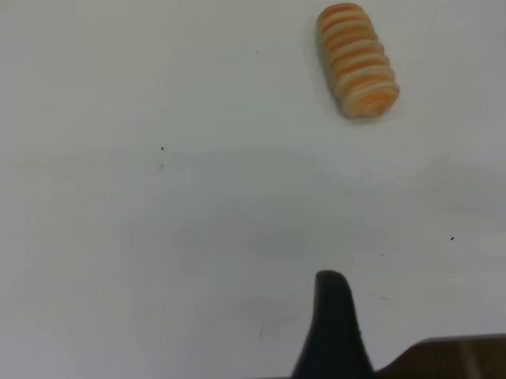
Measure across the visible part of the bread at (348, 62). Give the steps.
True span ≈ 6.5 cm
Edge pixels: (325, 72), (383, 50)
Apparent span = √((383 - 325)² + (72 - 50)²) = 62 px
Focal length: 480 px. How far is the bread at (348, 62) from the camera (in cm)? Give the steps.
Depth = focal length · true span / apparent span = 480 · 6.5 / 62 = 50.3 cm
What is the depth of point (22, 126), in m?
0.521
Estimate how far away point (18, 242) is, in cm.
45.8
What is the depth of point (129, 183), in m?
0.489
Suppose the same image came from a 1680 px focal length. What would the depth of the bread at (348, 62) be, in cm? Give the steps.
Depth = focal length · true span / apparent span = 1680 · 6.5 / 62 = 176.1 cm
